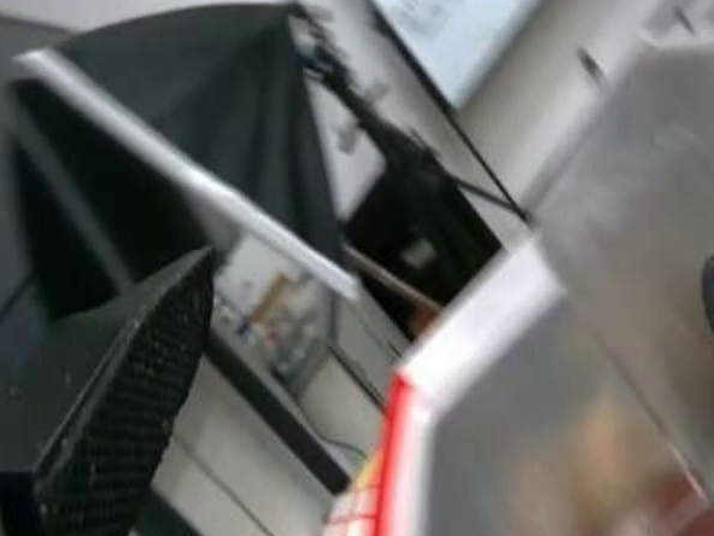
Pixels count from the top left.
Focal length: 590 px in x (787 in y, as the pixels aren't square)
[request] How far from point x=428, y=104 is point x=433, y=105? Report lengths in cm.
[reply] About 2.1 centimetres, straight-line.
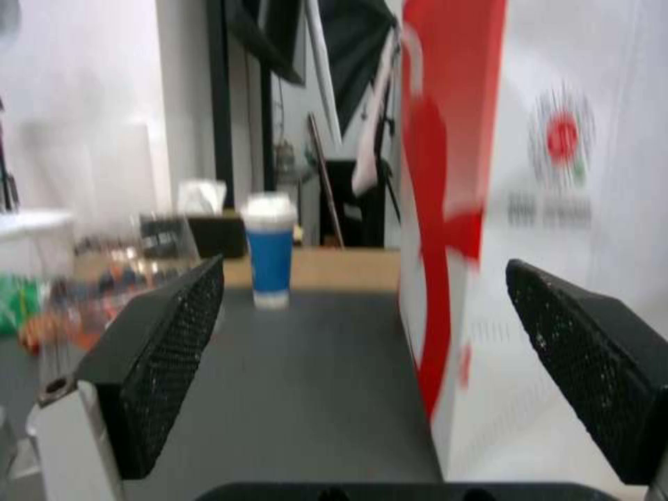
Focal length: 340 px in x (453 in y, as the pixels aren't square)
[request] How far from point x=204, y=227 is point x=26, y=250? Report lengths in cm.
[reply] About 29.9 centimetres, straight-line.
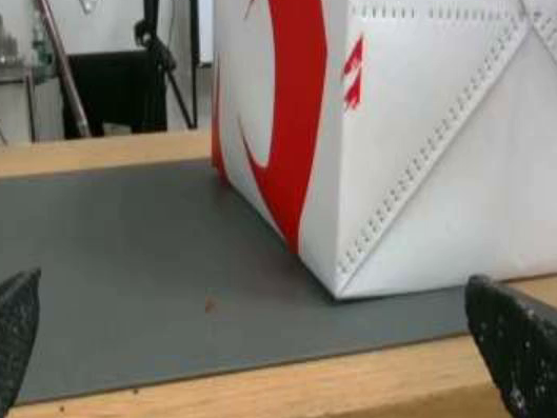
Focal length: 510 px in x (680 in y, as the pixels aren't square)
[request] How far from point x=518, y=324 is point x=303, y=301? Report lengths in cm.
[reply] About 13.5 centimetres, straight-line.
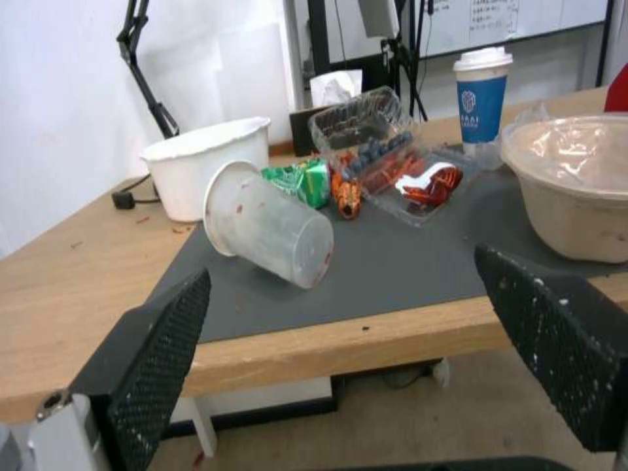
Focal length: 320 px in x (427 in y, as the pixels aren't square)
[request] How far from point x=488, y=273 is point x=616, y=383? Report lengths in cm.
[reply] About 4.8 centimetres, straight-line.
